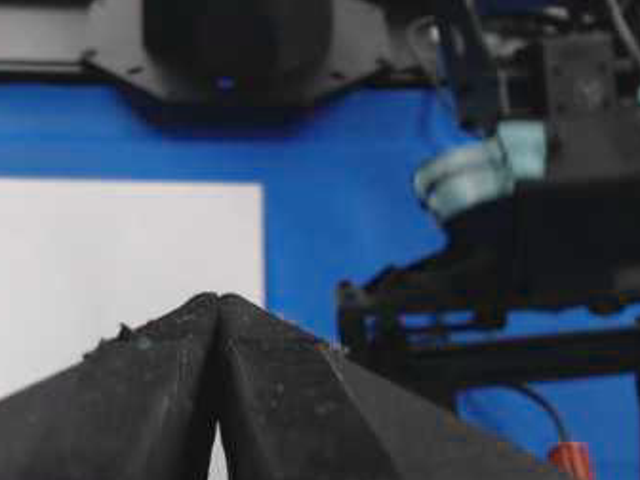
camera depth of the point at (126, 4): 792 millimeters
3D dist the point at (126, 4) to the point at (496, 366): 484 millimeters
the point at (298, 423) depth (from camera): 73 millimeters
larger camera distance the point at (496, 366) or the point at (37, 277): the point at (37, 277)
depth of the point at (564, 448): 474 millimeters
